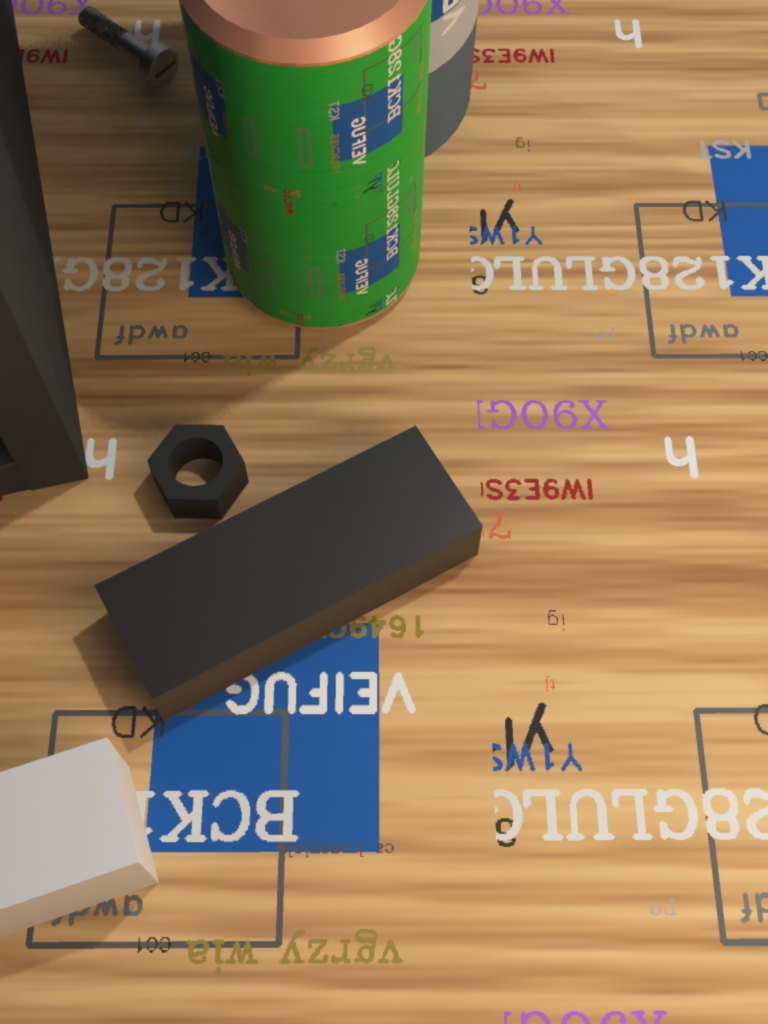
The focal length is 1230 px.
the block seen at column 289, row 570 distance from viewpoint: 347 mm
the nut seen at column 187, row 450 or point column 443, row 992 farther away: the nut seen at column 187, row 450
distance the nut seen at column 187, row 450 to the bolt seen at column 148, row 57: 159 mm
nearest pick (the bolt seen at column 148, row 57, point column 163, row 459): point column 163, row 459
camera depth of point column 301, row 618: 341 mm
point column 414, row 480 distance to camera: 360 mm
